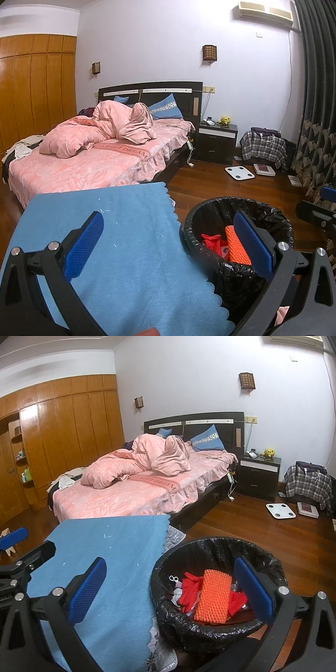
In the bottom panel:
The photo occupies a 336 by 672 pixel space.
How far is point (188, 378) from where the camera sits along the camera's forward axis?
1935 mm

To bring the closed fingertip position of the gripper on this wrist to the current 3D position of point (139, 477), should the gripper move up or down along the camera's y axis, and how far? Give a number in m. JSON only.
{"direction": "up", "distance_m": 0.270}

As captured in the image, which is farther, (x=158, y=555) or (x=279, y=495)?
(x=279, y=495)

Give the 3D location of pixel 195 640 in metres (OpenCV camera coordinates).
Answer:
(0.049, 0.249, 0.208)

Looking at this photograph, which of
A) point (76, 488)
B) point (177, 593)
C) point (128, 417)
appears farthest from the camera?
point (128, 417)

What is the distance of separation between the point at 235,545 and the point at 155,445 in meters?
1.22

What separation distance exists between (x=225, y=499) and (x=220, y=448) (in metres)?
0.66

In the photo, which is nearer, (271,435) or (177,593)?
(177,593)

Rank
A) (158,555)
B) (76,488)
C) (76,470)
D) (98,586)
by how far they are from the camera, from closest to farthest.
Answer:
(98,586) → (158,555) → (76,488) → (76,470)

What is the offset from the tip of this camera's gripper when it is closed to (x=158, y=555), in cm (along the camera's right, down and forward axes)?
(-3.2, 11.5, 34.3)

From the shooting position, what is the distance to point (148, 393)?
258.5 centimetres

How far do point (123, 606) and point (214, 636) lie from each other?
221mm

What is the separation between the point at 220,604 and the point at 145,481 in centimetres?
105.0

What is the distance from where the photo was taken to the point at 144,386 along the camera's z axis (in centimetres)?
254.0

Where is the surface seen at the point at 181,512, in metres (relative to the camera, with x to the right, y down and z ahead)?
(0.099, 0.060, 1.178)

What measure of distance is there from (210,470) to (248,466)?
0.56 metres

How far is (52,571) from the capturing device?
0.41m

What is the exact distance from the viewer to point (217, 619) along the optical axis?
31.9 centimetres

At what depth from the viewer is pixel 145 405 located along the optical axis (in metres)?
2.75

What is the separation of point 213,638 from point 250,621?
0.268 feet

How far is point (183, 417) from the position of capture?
230.9 cm

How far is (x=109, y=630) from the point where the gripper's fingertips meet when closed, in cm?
29.8

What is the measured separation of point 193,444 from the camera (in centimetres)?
209.0

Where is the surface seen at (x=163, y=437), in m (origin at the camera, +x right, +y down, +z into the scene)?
(-0.073, -1.121, 2.493)

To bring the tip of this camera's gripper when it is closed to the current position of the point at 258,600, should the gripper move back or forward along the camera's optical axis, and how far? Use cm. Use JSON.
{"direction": "back", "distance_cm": 5.6}

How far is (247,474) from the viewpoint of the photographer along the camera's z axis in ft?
5.50

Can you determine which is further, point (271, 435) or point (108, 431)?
point (108, 431)
